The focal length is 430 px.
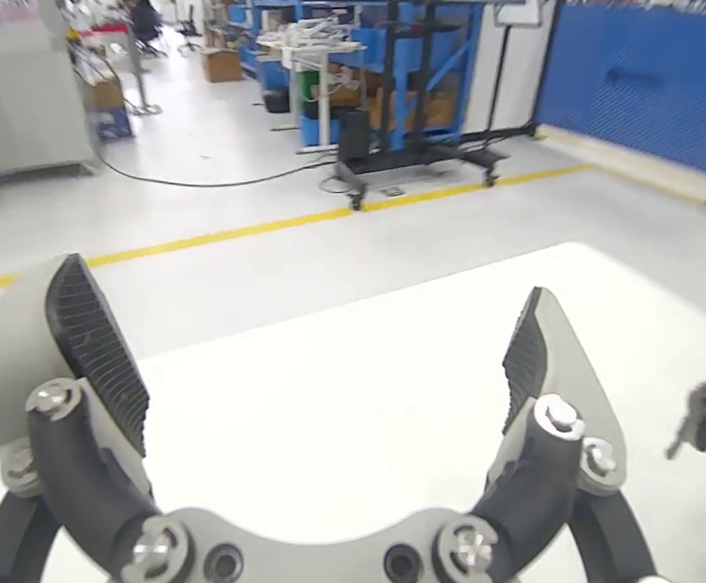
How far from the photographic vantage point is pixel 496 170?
3043 mm

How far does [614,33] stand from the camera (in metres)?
2.798

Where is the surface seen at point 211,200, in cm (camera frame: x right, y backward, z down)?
(-84.3, -247.2, -54.2)

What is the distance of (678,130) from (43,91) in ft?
13.028

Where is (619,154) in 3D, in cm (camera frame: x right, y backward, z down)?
(197.5, -318.8, -100.9)

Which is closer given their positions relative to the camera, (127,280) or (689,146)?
(127,280)

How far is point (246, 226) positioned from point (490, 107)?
7.340ft

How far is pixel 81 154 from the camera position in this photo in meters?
2.667

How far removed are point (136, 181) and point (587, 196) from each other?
2.889 metres

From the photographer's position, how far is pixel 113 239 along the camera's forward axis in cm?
207.4

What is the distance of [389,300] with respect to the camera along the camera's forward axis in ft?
2.001

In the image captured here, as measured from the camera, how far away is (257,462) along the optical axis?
401 mm

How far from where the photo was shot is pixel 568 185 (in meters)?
2.854

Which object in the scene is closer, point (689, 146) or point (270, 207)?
point (270, 207)

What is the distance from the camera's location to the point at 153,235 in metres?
2.122

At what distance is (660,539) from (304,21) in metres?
3.575

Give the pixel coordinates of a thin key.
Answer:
(674, 448)

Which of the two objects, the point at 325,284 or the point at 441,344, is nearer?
the point at 441,344
